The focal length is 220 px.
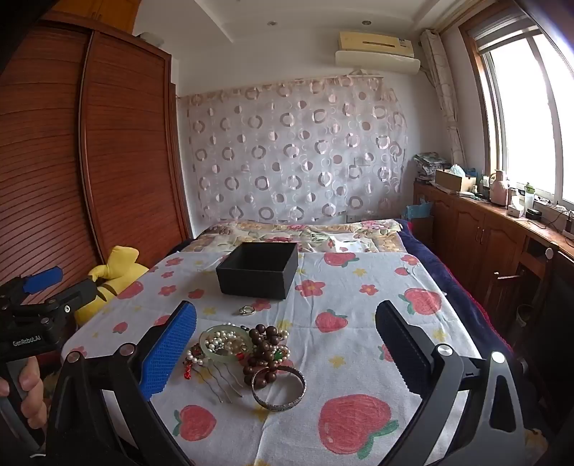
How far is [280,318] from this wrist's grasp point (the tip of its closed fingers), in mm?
222

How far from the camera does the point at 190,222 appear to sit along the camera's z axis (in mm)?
2438

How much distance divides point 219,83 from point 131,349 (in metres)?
2.567

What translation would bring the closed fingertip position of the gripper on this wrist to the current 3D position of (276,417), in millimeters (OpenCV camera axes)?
(-11, 148, 48)

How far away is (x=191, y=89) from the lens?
1.864 meters

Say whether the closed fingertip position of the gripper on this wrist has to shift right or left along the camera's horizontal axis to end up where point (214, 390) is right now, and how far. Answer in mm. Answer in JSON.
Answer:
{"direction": "left", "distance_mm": 86}

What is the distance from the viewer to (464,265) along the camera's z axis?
120.4 centimetres

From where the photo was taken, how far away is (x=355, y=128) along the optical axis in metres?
1.881

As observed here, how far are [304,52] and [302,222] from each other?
1.861m

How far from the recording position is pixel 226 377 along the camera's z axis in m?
0.229

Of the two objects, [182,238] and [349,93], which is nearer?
[182,238]

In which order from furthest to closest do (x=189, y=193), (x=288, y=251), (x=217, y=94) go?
1. (x=189, y=193)
2. (x=217, y=94)
3. (x=288, y=251)

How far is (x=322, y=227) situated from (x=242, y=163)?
117.6cm

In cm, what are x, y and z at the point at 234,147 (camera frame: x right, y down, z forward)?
(-52.9, -96.8, 209.1)

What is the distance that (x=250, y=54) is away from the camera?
66.43 inches

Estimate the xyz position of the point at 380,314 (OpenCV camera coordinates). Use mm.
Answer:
(46, 36, 97)

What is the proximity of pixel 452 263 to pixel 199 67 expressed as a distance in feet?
10.333

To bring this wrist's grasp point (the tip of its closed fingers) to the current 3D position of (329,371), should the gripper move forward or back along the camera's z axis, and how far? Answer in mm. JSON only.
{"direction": "forward", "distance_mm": 102}

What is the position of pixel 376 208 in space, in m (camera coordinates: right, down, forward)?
(0.931, -0.342, 2.139)

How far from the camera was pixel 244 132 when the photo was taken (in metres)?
2.020

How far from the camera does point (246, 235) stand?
4.698ft

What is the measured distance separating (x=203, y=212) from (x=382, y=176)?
6.459 ft

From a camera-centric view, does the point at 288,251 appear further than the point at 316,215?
No

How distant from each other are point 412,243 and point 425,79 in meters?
1.981

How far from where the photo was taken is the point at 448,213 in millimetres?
1420

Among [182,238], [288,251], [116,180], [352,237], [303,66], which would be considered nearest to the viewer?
[288,251]
